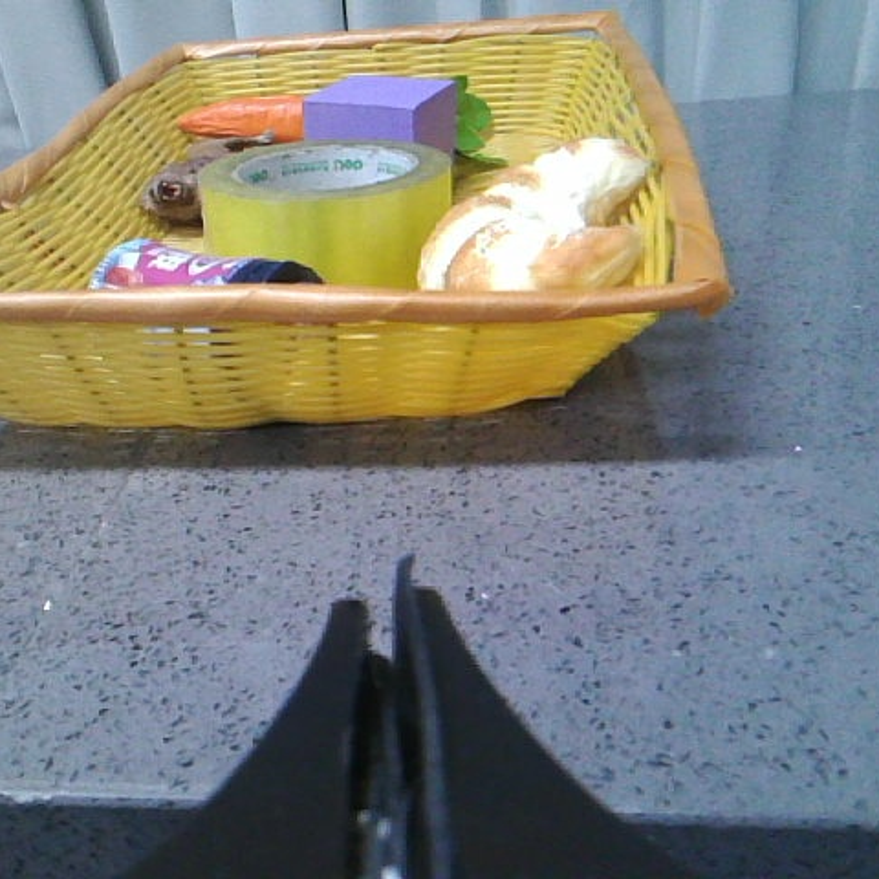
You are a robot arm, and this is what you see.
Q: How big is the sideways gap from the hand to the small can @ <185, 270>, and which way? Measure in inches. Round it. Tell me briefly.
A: Roughly 3 in to the left for the small can @ <185, 270>.
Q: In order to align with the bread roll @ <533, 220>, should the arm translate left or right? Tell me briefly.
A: The bread roll @ <533, 220>? right.
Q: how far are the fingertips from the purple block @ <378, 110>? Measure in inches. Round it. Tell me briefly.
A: I'd put it at 14 in.
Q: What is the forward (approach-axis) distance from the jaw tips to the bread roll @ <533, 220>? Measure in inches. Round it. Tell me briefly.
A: The bread roll @ <533, 220>: 8 in.
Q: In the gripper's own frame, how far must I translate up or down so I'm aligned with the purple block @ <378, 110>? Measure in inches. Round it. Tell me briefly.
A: It's 2 in up.
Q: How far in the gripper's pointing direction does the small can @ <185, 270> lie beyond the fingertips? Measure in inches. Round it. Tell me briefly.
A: Around 8 in forward.
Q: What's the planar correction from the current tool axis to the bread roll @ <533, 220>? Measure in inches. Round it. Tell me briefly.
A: Shift 2 in to the right and 1 in up.
